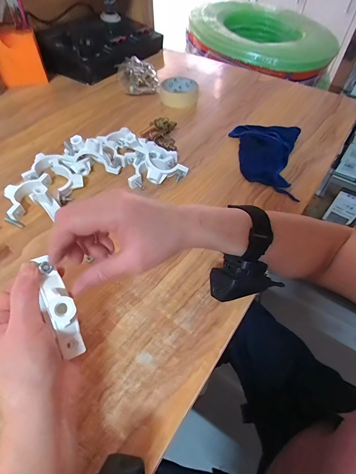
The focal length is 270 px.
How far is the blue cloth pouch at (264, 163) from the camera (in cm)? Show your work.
Edge pixels: (293, 126), (293, 201)
Actual size ≈ 13.0 cm
Apparent size = 201 - 126 = 75 px
Depth = focal length × actual size / apparent size = 270 × 13.0 / 75 = 46.8 cm
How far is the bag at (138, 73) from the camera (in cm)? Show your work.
Edge pixels: (118, 75), (157, 75)
Actual size ≈ 9.3 cm
Apparent size = 157 - 118 = 39 px
Depth = focal length × actual size / apparent size = 270 × 9.3 / 39 = 64.4 cm
